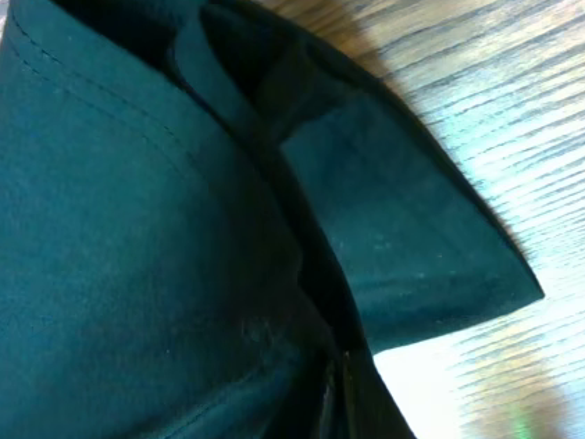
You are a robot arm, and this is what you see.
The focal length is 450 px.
How far back from the lens is the surface at (446,161)?
[a] 160 millimetres [b] 248 millimetres
Answer:
a
What's the camera's distance to the surface at (63,100)?
[a] 74 millimetres [b] 39 millimetres [c] 142 millimetres [d] 20 millimetres
Answer:
c
how much behind the surface at (556,278) is the surface at (520,420)
[a] 20 millimetres [b] 47 millimetres [c] 31 millimetres [d] 73 millimetres
Answer:
d
How far away from the viewer does the surface at (441,50) sit?
[a] 55 millimetres [b] 87 millimetres [c] 136 millimetres
Answer:
c
I'd like the distance from the camera to the surface at (28,335).
[a] 33 millimetres [b] 103 millimetres [c] 58 millimetres [d] 180 millimetres
Answer:
d
Range to the surface at (271,89)?
[a] 245 millimetres [b] 142 millimetres
Answer:
b
